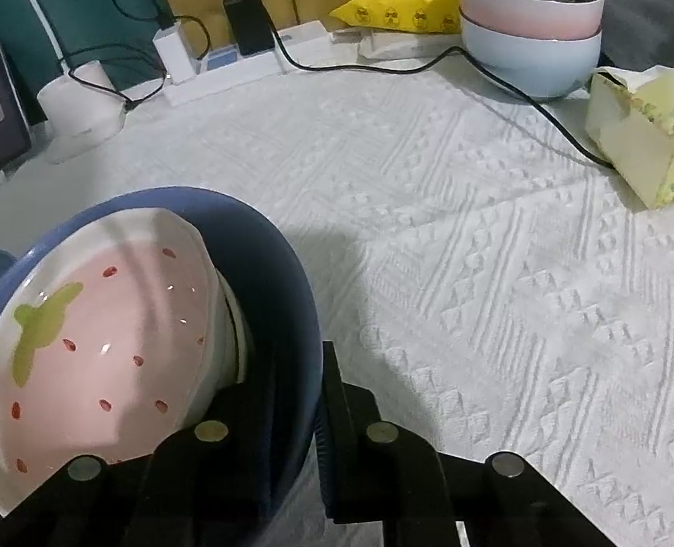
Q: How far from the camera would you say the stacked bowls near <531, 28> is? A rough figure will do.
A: approx. 206 mm
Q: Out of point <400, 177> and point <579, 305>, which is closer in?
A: point <579, 305>
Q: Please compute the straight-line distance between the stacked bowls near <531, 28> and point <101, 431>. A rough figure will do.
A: approx. 322 mm
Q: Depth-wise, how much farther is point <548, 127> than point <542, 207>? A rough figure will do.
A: approx. 39 mm
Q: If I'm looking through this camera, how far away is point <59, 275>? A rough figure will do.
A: approx. 143 mm
